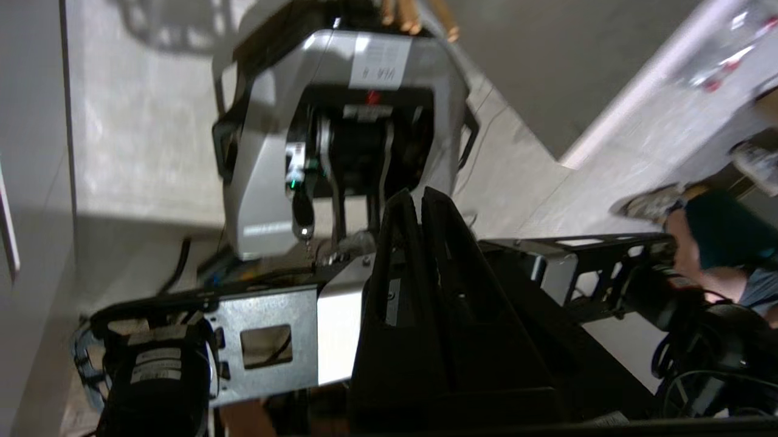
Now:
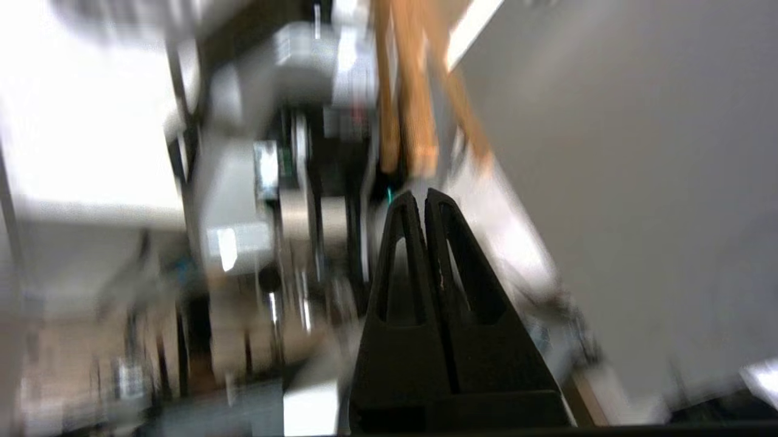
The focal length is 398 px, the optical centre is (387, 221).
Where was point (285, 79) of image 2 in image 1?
[312, 76]
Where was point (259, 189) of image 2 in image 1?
[289, 189]
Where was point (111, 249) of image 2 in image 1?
[155, 264]
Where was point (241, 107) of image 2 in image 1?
[276, 106]
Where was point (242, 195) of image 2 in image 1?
[275, 191]
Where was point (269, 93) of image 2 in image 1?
[298, 93]
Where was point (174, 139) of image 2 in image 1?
[219, 140]
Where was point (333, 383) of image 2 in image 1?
[359, 298]
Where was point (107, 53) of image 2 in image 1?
[165, 79]
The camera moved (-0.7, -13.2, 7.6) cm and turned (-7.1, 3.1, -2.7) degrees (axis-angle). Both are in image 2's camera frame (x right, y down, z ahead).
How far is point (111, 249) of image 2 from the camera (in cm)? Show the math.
Match in image 1: (155, 264)
Lens distortion: small
Corrected for the turn = (155, 264) rotated by (7.1, -3.1, 2.7) degrees = (126, 203)
Shift in y = 203 - 249 = -46 px
Pixels from centre = 203 - 221 = -18 px
Depth = (focal length × move down - pixels from centre × move ahead) / shift = (398 × (-13.2) - (-18) × 7.6) / (-46) = (-5253.6 - (-136.8)) / (-46) = -5116.8 / (-46) = 111.2 cm
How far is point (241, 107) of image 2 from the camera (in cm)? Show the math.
Match in image 1: (276, 106)
Lens distortion: small
Corrected for the turn = (276, 106) rotated by (7.1, -3.1, 2.7) degrees = (254, 42)
Shift in y = 42 - 107 = -65 px
Pixels from centre = 42 - 221 = -179 px
Depth = (focal length × move down - pixels from centre × move ahead) / shift = (398 × (-13.2) - (-179) × 7.6) / (-65) = (-5253.6 - (-1360.4)) / (-65) = -3893.2 / (-65) = 59.9 cm
